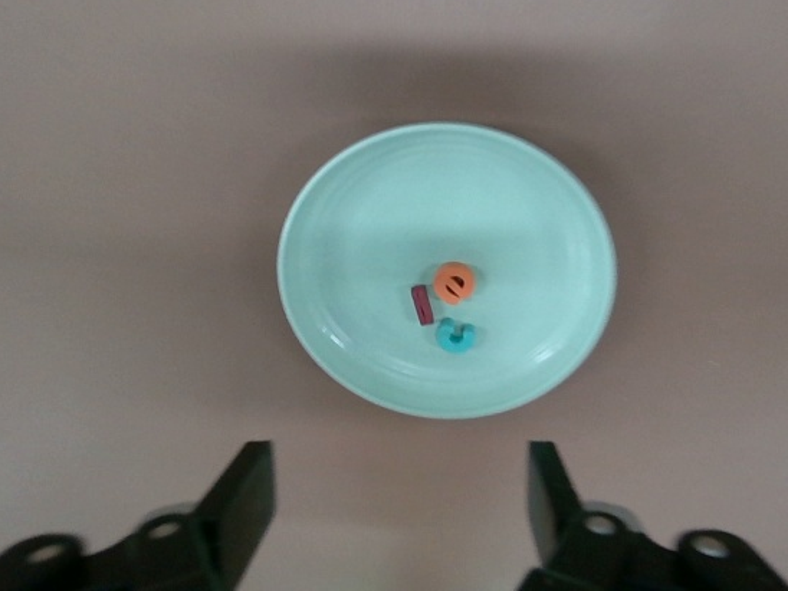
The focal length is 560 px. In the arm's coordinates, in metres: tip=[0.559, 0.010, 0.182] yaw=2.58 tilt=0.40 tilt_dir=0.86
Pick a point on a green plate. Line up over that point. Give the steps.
Green plate: at (420, 196)
Going straight down, the gripper lands at: (436, 209)
Error right in the picture: about -0.009 m
Error up in the picture: about 0.009 m
Picture right, in the arm's axes = (cos(yaw), sin(yaw)) = (cos(2.58), sin(2.58)) = (-0.846, 0.533)
Picture up, in the arm's axes = (-sin(yaw), cos(yaw)) = (-0.533, -0.846)
Move = error right * picture right + error up * picture up = -0.009 * (-0.846, 0.533) + 0.009 * (-0.533, -0.846) = (0.003, -0.012) m
Goal = tip + move = (0.559, 0.010) + (0.003, -0.012) = (0.562, -0.002) m
Distance to move = sqrt(0.003^2 + (-0.012)^2) = 0.012 m
Lined up before moving (within 0.02 m)? 0.012 < 0.02, so yes
